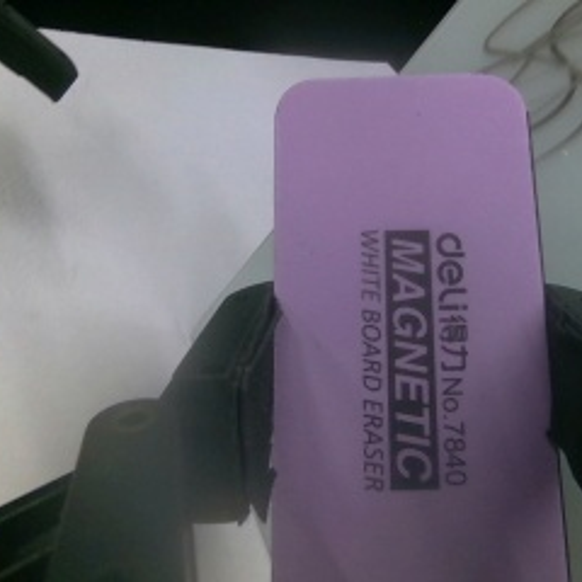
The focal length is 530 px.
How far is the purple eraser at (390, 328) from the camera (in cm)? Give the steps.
Actual span ≈ 4.2 cm
Edges: (280, 328), (544, 328)
Apparent span = 544 - 280 = 264 px
Depth = focal length × actual span / apparent span = 530 × 4.2 / 264 = 8.4 cm
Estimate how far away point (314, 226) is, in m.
0.09
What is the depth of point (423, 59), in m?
0.19
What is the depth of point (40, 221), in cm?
27.7
